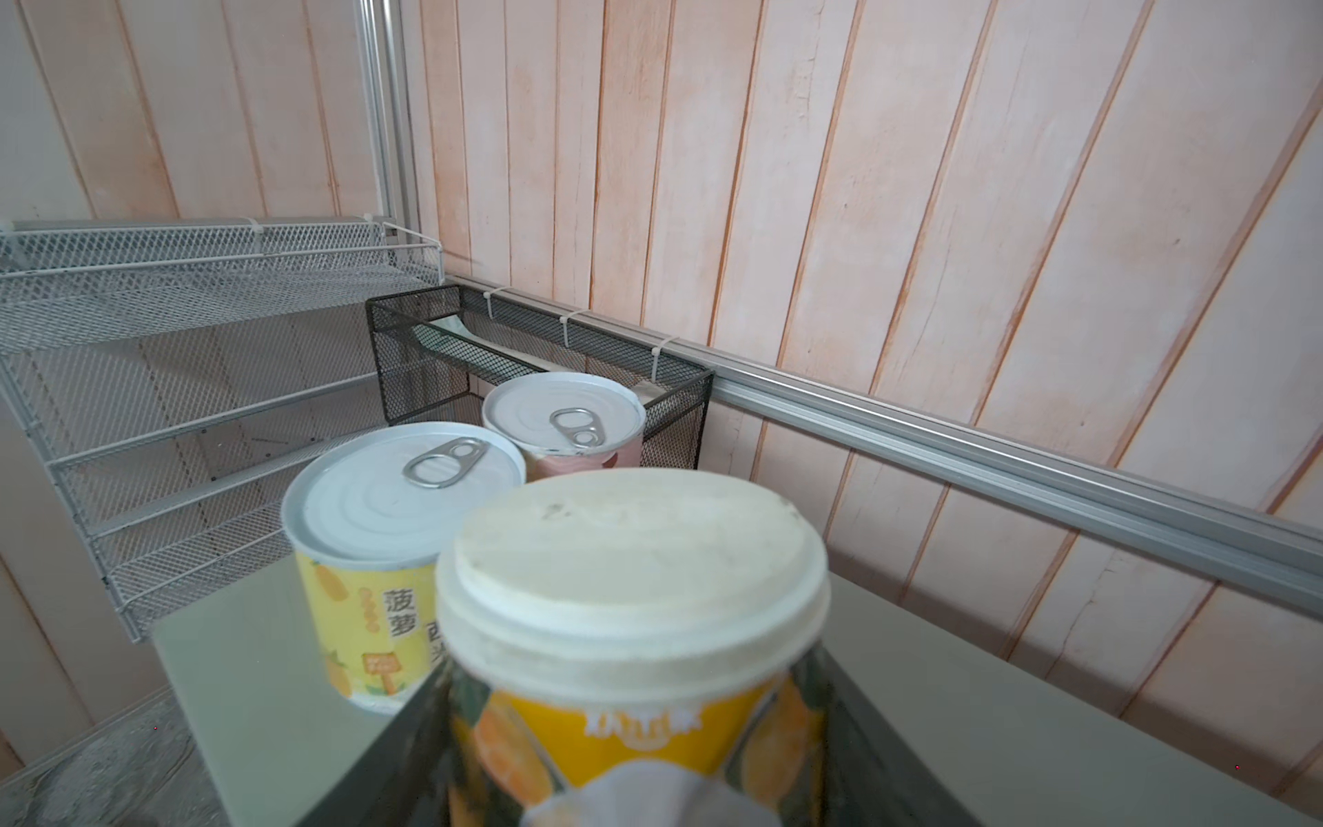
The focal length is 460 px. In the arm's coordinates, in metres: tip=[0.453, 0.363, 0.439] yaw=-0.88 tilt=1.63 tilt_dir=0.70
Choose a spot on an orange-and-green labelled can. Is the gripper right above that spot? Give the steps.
Orange-and-green labelled can: at (374, 506)
Spot straight below the gripper: (623, 667)
Offset right in the picture: about -0.079 m
Offset up in the picture: about 0.057 m
Picture right, in the arm's axes = (cos(yaw), sin(yaw)) = (cos(-0.88), sin(-0.88)) = (0.637, -0.771)
Picture up, in the arm's axes = (-sin(yaw), cos(yaw)) = (0.771, 0.637)
Move = offset right * picture right + offset up * picture up = -0.079 * (0.637, -0.771) + 0.057 * (0.771, 0.637) = (-0.006, 0.097) m
Goal = tip + move = (0.453, 0.363) + (-0.006, 0.097) = (0.447, 0.460) m
Distance to move = sqrt((-0.006)^2 + 0.097^2) = 0.097 m
Lined up (within 0.02 m)? 0.097 >= 0.02, so no
